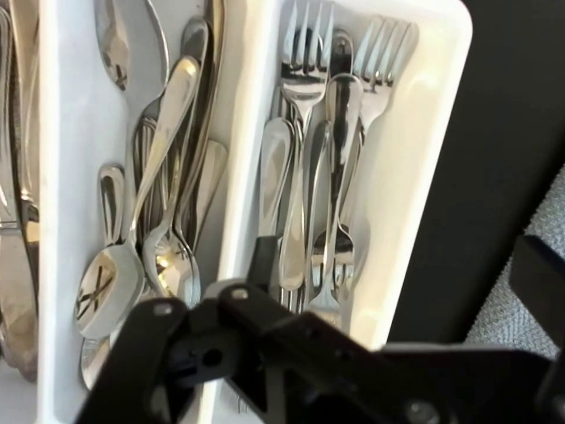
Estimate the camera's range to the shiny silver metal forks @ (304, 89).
approximately 24.6cm
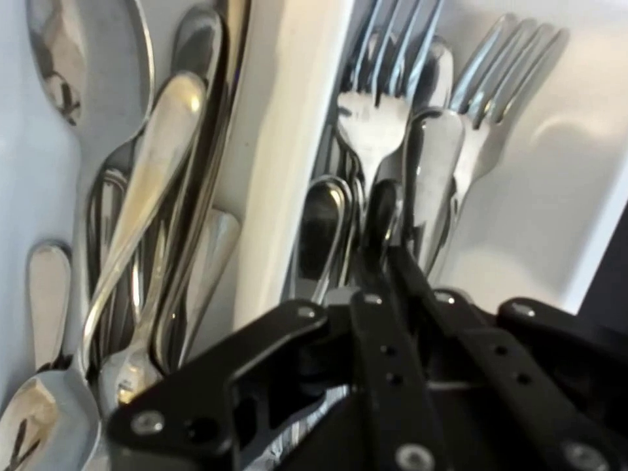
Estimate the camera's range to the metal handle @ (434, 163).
approximately 17.6cm
